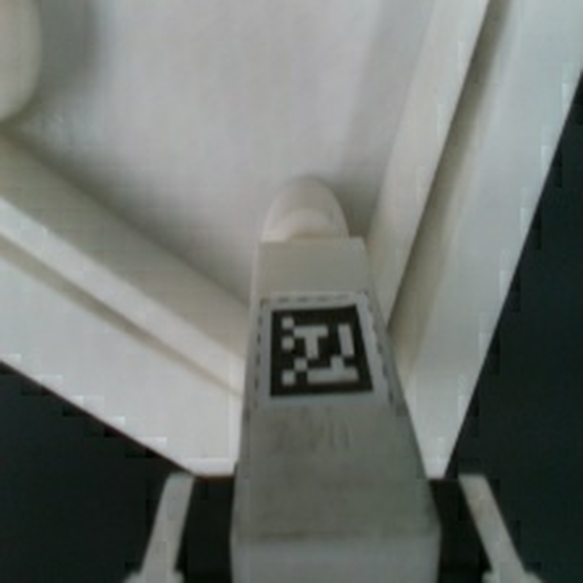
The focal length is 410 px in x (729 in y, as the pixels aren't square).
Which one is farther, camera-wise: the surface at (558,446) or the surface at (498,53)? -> the surface at (558,446)
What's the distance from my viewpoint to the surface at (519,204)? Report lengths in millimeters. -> 123 mm
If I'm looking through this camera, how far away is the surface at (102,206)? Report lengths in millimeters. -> 151 mm
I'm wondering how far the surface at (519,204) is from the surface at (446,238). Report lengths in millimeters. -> 21 mm
